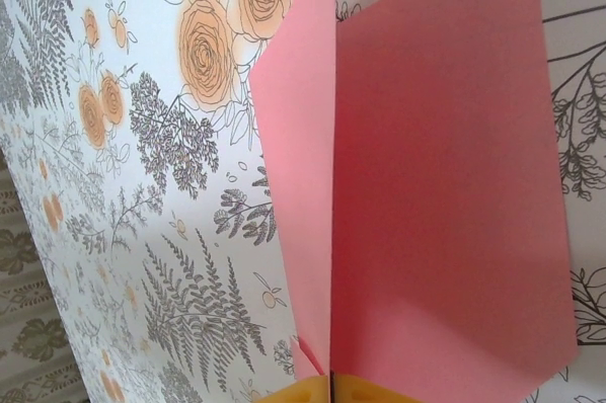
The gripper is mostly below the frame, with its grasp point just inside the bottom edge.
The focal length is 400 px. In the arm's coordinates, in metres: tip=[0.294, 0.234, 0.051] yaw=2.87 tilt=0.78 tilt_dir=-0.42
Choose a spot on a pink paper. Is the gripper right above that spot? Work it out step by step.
Pink paper: pixel (452, 308)
Going straight down, the gripper lands at: (417, 331)
Offset right in the image ≈ 0.010 m
Offset up in the image ≈ 0.011 m
Image right, in the arm's axes = (cos(yaw), sin(yaw)) = (cos(2.87), sin(2.87)) = (-0.963, 0.268)
Image up, in the arm's axes = (-sin(yaw), cos(yaw)) = (-0.268, -0.963)
Move = offset right × image right + offset up × image up = 0.010 × (-0.963, 0.268) + 0.011 × (-0.268, -0.963) = (-0.013, -0.008) m
Target = tip + move = (0.294, 0.234) + (-0.013, -0.008) = (0.281, 0.226) m
Length of the move = √((-0.013)² + (-0.008)²) = 0.015 m
Lined up (within 0.02 m)? 0.015 < 0.02, so yes
